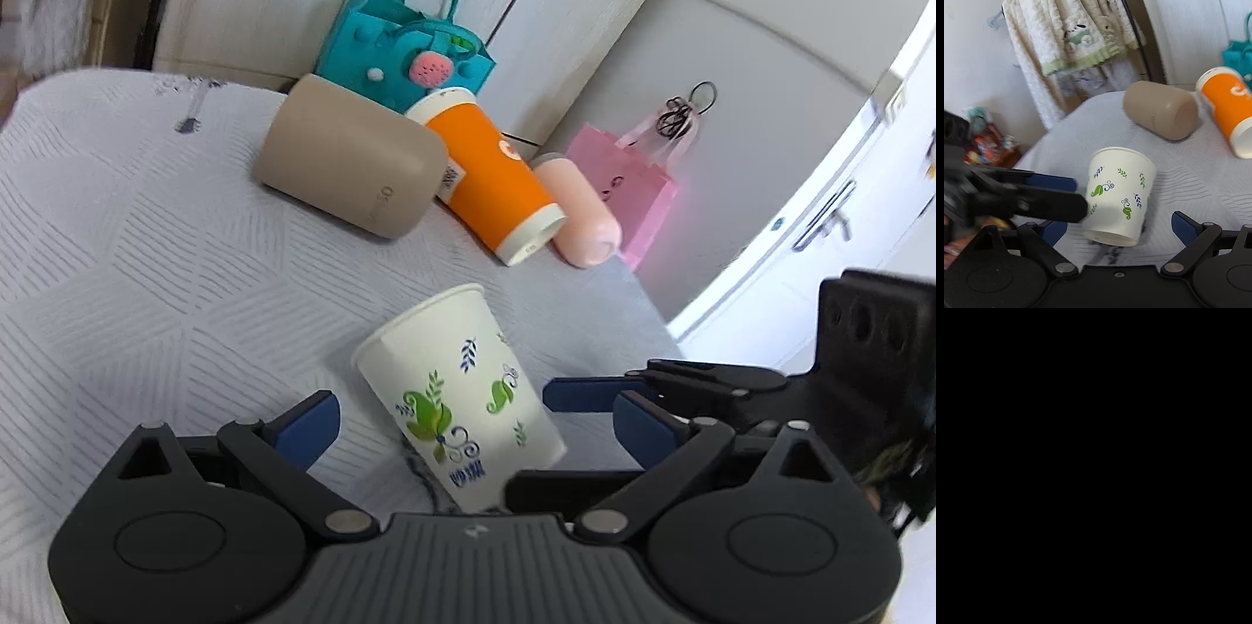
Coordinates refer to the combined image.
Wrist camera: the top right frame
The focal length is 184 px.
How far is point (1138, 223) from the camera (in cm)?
14.8
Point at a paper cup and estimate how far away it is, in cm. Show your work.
Location: (1120, 195)
Opposite edges: (1086, 189), (1147, 203)
Span in pixels = sqrt((1147 - 1086)^2 + (203 - 189)^2) = 63 px
Real span: about 5.5 cm
Depth = focal length * real span / span in pixels = 184 * 5.5 / 63 = 16.1 cm
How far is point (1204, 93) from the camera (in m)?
0.24
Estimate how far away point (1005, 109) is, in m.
1.16
